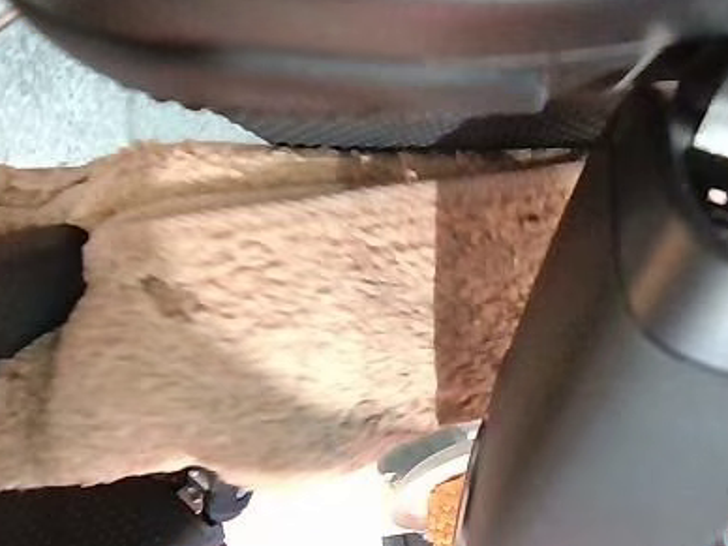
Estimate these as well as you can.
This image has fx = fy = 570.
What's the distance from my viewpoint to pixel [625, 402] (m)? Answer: 0.059
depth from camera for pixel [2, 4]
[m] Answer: 0.612
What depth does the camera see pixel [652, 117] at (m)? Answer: 0.056
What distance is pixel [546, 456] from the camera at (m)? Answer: 0.072
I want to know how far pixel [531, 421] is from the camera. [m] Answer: 0.073
